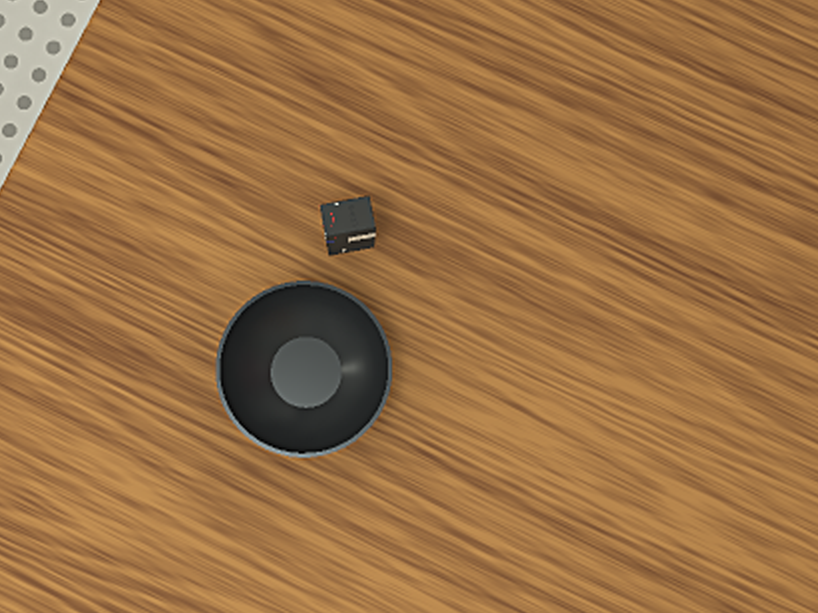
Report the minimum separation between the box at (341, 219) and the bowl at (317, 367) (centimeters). 2.4
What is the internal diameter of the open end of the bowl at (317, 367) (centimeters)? 10.9
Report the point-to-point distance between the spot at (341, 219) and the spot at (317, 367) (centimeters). 11.4
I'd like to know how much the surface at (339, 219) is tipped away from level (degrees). 0
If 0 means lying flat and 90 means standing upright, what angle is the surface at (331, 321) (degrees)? 39
